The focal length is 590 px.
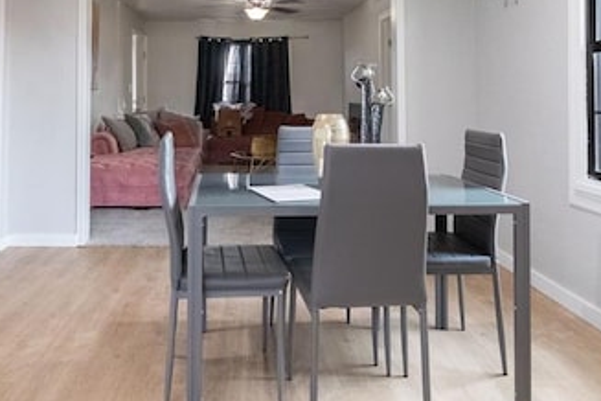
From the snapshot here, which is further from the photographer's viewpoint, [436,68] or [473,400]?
[436,68]

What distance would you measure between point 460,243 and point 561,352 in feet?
2.01

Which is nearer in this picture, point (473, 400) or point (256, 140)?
point (473, 400)

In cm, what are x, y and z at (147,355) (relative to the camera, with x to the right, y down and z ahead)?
(-64, 64, 256)

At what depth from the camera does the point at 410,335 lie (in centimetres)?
277

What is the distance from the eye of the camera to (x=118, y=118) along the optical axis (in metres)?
7.57

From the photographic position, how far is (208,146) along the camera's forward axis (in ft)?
30.7

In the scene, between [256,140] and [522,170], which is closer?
[522,170]

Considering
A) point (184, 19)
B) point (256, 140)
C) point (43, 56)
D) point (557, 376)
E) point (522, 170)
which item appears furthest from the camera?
point (184, 19)

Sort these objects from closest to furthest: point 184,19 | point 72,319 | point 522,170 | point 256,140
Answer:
point 72,319 < point 522,170 < point 256,140 < point 184,19

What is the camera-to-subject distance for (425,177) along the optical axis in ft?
5.95

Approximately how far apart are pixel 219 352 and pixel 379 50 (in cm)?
543

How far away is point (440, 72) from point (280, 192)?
2.51 m

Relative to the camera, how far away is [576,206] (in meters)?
3.03

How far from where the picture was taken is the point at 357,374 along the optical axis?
241cm

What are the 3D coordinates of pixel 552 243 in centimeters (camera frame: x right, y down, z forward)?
(138, 23, 331)

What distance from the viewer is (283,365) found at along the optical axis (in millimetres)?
2220

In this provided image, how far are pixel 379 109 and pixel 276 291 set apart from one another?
865mm

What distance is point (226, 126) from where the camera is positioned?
9.42 meters

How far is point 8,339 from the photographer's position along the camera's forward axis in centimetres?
272

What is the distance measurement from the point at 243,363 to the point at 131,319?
2.53 feet

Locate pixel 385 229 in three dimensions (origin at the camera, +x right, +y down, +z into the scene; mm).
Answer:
(259, 82, 1844)

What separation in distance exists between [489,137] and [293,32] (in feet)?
25.5
